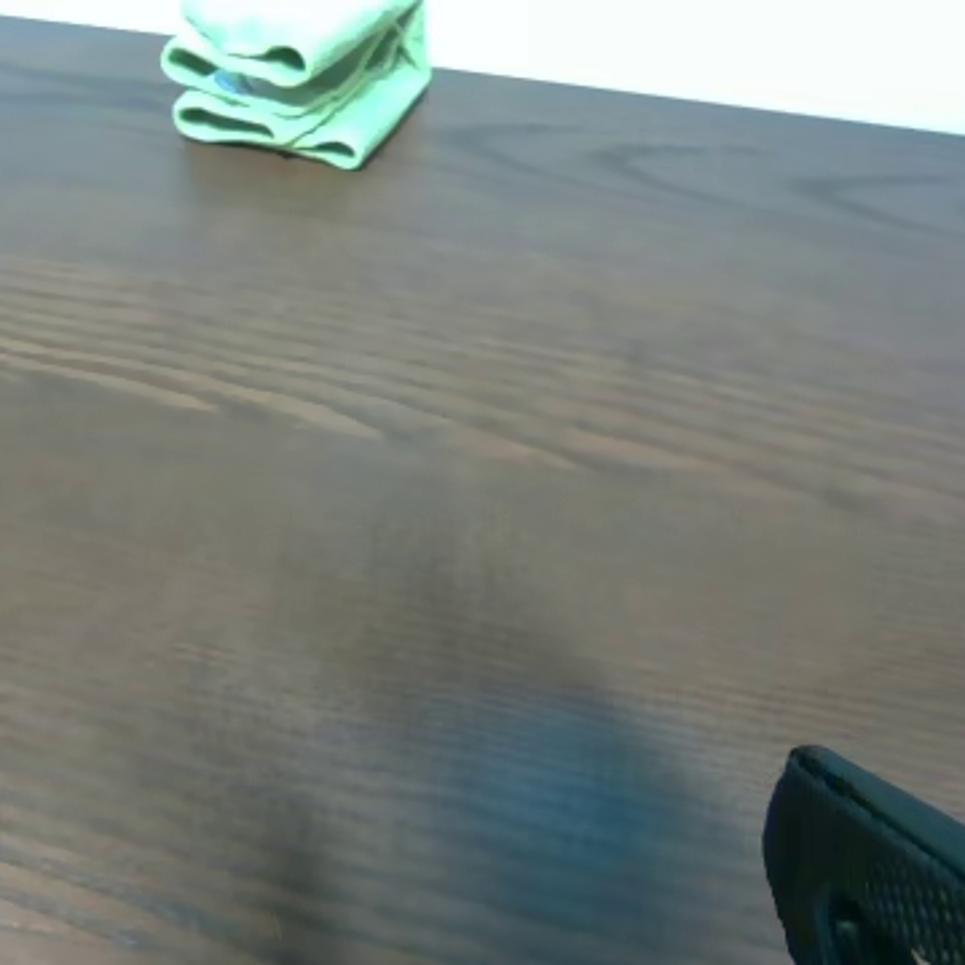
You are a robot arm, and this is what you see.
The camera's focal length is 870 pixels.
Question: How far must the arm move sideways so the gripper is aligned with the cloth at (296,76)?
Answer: 3.3cm to the left

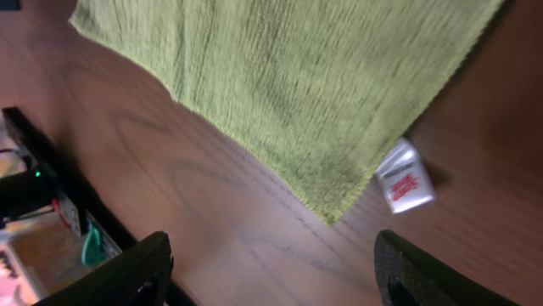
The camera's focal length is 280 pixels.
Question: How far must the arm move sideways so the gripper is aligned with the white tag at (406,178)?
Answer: 6.5cm to the right

